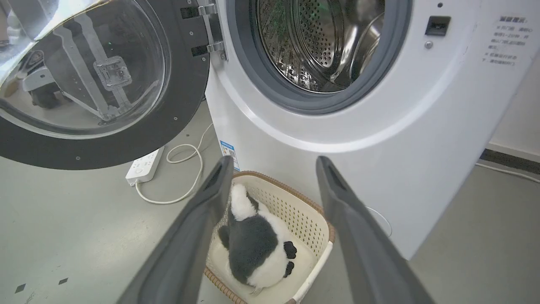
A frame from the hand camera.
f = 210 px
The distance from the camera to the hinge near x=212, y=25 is 18.0 in.
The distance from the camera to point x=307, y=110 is 17.1 in.
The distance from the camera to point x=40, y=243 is 24.0 in.
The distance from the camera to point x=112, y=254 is 22.2 in.
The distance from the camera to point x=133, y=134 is 18.4 in.
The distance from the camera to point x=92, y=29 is 12.6 in.
